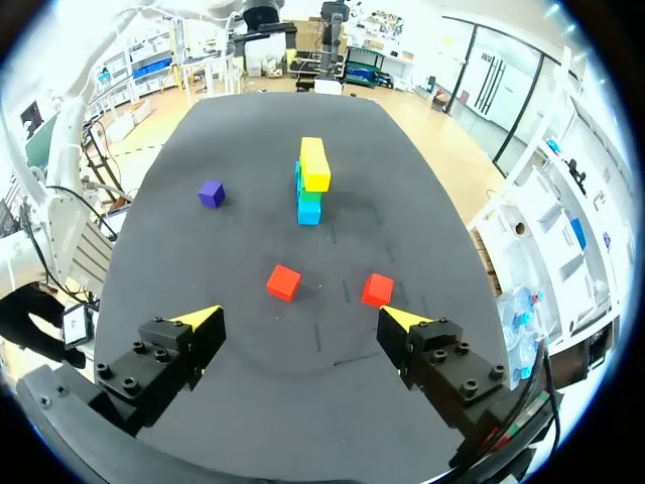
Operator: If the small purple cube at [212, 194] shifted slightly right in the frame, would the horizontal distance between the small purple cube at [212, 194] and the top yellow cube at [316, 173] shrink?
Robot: yes
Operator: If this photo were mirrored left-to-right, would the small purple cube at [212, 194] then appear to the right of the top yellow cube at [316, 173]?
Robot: yes
